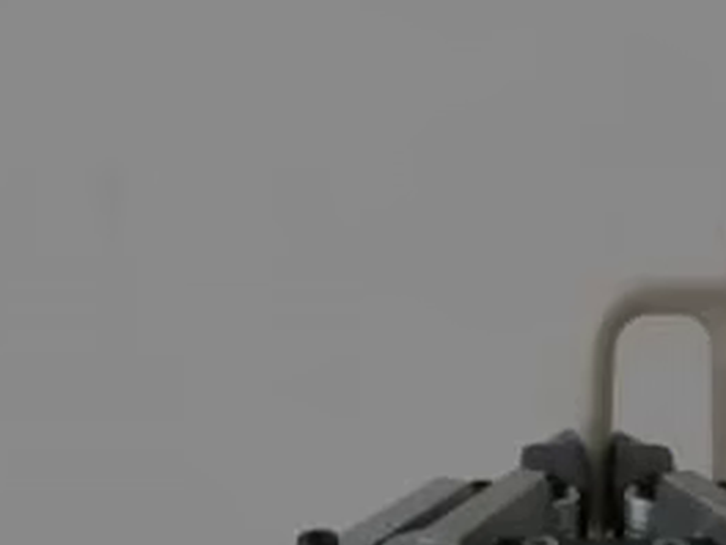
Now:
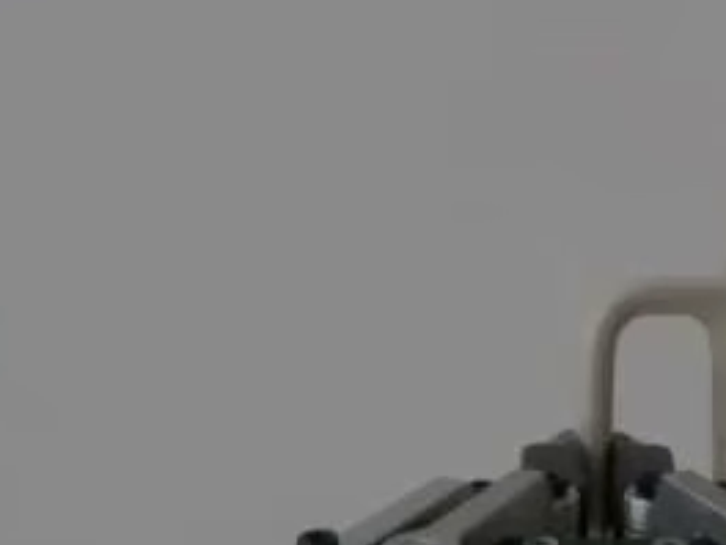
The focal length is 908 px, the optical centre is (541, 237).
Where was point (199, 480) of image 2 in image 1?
out of view
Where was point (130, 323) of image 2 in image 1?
out of view
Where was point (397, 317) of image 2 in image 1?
out of view
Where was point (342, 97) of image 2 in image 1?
out of view
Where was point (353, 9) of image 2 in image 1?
out of view
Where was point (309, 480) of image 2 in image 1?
out of view
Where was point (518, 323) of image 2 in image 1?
out of view
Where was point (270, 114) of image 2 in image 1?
out of view
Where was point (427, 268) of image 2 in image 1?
out of view
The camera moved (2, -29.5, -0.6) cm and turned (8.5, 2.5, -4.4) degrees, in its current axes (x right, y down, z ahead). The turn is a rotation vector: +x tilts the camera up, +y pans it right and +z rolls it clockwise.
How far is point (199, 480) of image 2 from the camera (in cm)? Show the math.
Match in image 1: out of view, so can't triangulate
Estimated depth ≈ 55.4 cm
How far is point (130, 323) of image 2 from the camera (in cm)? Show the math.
Match in image 1: out of view, so can't triangulate
Estimated depth ≈ 55.8 cm
